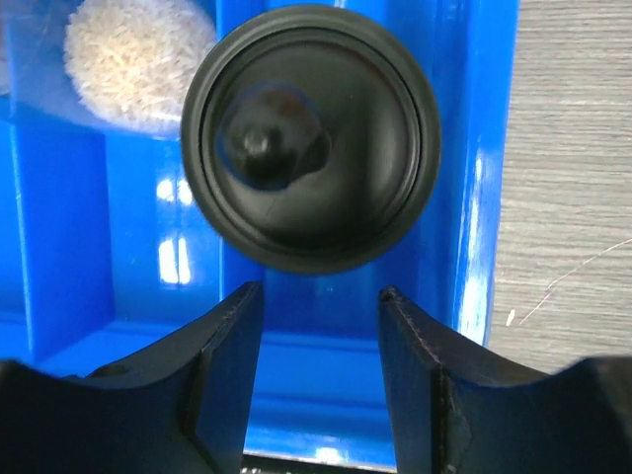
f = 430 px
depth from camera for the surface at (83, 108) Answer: approx. 18.1 centimetres
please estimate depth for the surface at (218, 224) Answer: approx. 10.4 centimetres
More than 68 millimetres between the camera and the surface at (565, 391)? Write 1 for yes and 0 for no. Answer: 0
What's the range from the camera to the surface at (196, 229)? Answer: approx. 22.3 centimetres
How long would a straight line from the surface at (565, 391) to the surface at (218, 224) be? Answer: approx. 8.3 centimetres
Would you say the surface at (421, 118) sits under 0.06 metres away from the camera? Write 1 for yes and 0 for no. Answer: 0
